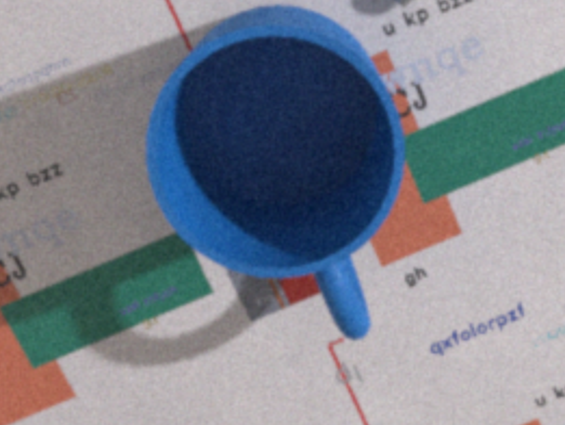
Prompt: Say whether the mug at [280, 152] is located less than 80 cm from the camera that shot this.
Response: yep

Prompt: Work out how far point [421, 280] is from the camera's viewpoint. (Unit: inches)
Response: 15.8 in

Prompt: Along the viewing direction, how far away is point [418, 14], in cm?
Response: 37.7 cm

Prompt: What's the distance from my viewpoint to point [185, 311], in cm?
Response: 40.7 cm

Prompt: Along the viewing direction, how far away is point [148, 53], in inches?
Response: 15.1 in

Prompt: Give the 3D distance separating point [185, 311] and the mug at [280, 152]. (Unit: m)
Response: 0.071 m

